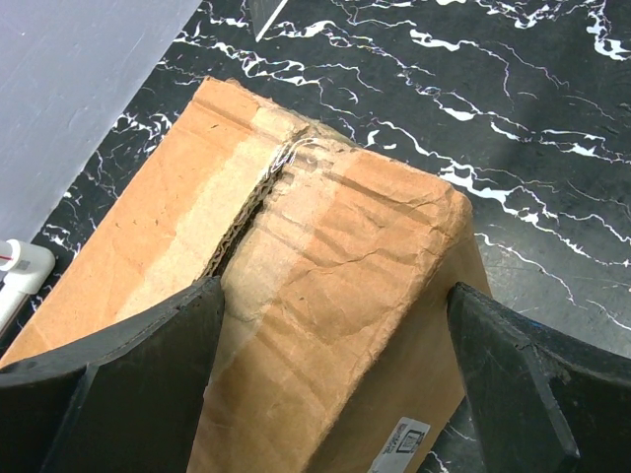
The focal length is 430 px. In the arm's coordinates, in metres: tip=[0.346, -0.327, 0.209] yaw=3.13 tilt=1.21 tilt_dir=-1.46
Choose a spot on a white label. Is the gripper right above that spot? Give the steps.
White label: pixel (405, 447)
Going straight down, the gripper lands at: (334, 291)
Offset right in the image: about 0.011 m
Offset up in the image: about -0.059 m
Image right, in the arm's axes = (cos(yaw), sin(yaw)) = (cos(3.13), sin(3.13)) = (-1.000, 0.012)
Image up, in the arm's axes = (-sin(yaw), cos(yaw)) = (-0.012, -1.000)
Move = offset right * image right + offset up * image up = 0.011 * (-1.000, 0.012) + (-0.059) * (-0.012, -1.000) = (-0.010, 0.059) m
Target = tip + move = (0.346, -0.327) + (-0.010, 0.059) = (0.336, -0.268) m
Length of the move = sqrt((-0.010)^2 + 0.059^2) = 0.060 m
Lined up (within 0.02 m)? 0.060 >= 0.02, so no
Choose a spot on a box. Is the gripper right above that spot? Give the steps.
Box: pixel (329, 231)
Going straight down, the gripper lands at: (334, 291)
Offset right in the image: about 0.006 m
Offset up in the image: about 0.015 m
Image right, in the arm's axes = (cos(yaw), sin(yaw)) = (cos(3.13), sin(3.13)) = (-1.000, 0.012)
Image up, in the arm's axes = (-sin(yaw), cos(yaw)) = (-0.012, -1.000)
Move = offset right * image right + offset up * image up = 0.006 * (-1.000, 0.012) + 0.015 * (-0.012, -1.000) = (-0.006, -0.015) m
Target = tip + move = (0.346, -0.327) + (-0.006, -0.015) = (0.340, -0.342) m
Length of the move = sqrt((-0.006)^2 + (-0.015)^2) = 0.016 m
Lined up (within 0.02 m)? 0.016 < 0.02, so yes
